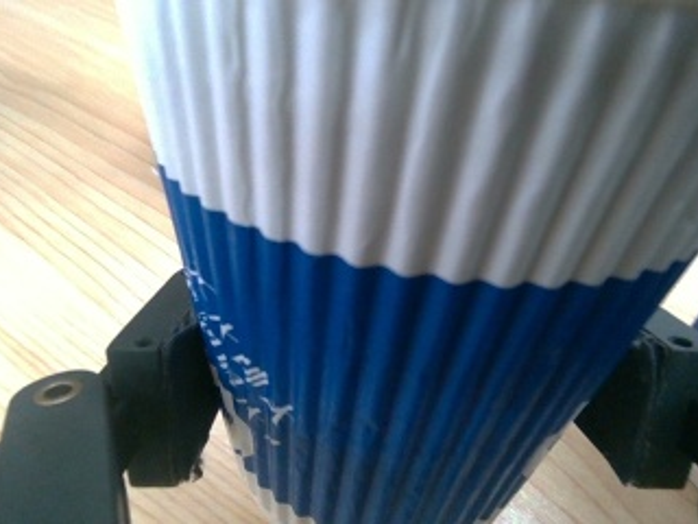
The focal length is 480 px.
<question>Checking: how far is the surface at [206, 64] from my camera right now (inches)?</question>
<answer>1.5 in</answer>
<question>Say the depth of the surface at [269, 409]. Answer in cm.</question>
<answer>6.2 cm</answer>
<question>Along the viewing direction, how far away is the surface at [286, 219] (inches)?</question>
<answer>1.7 in</answer>
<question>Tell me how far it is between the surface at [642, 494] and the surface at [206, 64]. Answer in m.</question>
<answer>0.149 m</answer>
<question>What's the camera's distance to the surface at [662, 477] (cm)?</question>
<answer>7.2 cm</answer>
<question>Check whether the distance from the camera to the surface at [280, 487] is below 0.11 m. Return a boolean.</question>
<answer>true</answer>
